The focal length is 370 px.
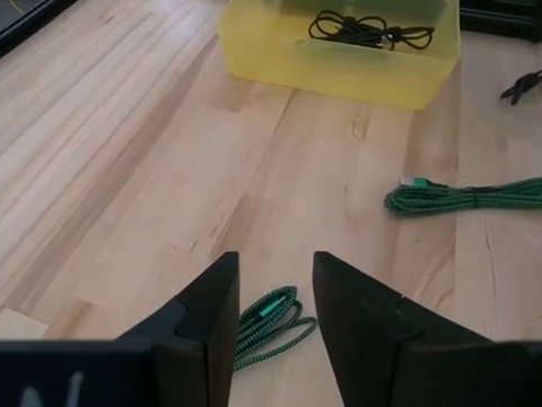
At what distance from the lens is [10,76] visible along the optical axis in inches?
17.38

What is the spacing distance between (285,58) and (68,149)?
0.254 m

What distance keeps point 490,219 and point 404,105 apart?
0.515ft

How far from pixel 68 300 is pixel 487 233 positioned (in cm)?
34.9

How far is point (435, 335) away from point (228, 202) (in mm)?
281

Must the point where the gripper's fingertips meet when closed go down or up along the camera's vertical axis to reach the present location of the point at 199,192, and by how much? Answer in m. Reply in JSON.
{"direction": "up", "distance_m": 0.030}

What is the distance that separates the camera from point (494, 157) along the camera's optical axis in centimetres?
38.5

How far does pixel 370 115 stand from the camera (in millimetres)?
415

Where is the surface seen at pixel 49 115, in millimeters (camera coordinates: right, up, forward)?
(-253, 100, 399)

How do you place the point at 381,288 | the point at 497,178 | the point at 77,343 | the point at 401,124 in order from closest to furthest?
the point at 77,343 → the point at 381,288 → the point at 497,178 → the point at 401,124

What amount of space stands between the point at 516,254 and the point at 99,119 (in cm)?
42.6

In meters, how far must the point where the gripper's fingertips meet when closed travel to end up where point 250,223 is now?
0.212

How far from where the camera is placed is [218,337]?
6.8cm

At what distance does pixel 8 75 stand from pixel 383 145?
46.7 centimetres

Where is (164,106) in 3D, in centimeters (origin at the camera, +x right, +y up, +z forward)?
(-12.3, 11.1, 41.3)

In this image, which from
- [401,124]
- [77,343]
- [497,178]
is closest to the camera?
[77,343]

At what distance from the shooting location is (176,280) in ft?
0.933

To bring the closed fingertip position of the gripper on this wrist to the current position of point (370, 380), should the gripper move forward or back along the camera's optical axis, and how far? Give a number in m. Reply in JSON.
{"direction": "back", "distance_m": 0.039}

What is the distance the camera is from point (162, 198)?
33.3 centimetres

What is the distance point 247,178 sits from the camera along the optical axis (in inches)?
13.88

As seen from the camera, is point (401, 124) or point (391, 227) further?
point (401, 124)

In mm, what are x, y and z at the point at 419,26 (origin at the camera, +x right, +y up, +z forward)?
(203, 243, 516)

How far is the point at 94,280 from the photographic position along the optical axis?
281 mm

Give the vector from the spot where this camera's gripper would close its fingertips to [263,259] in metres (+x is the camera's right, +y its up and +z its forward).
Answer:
(-0.009, -0.026, 0.190)

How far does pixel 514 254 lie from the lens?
314mm

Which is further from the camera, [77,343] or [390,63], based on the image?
[390,63]

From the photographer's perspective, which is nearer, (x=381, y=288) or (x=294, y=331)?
(x=381, y=288)
